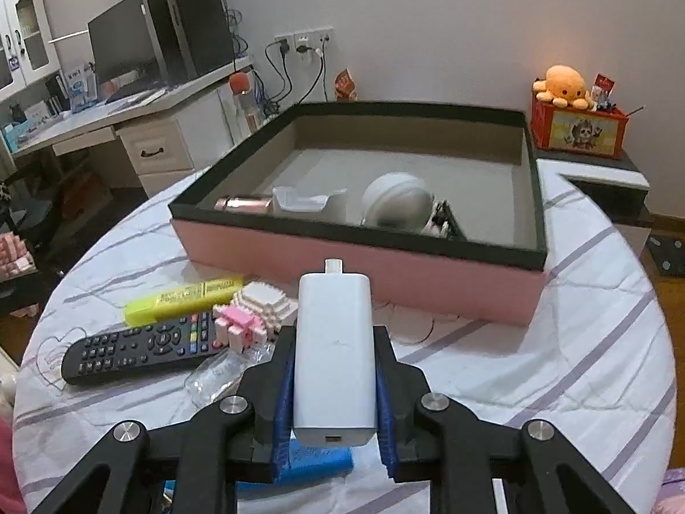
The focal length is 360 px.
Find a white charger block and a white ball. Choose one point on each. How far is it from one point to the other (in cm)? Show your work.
White charger block: at (334, 361), depth ≈ 9.0 cm
White ball: at (395, 202), depth ≈ 20.7 cm
Difference in the image plane ≈ 6.8 cm
Depth difference = 20.7 - 9.0 = 11.7 cm
Distance = √(difference in the image plane² + depth difference²) = √(6.8² + 11.7²) = 13.5 cm
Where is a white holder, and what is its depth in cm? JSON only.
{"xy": [304, 204], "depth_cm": 24.6}
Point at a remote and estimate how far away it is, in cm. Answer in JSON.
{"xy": [142, 352], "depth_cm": 21.4}
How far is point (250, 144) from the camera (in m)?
0.360
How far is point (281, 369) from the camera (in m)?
0.087
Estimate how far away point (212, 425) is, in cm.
6.7
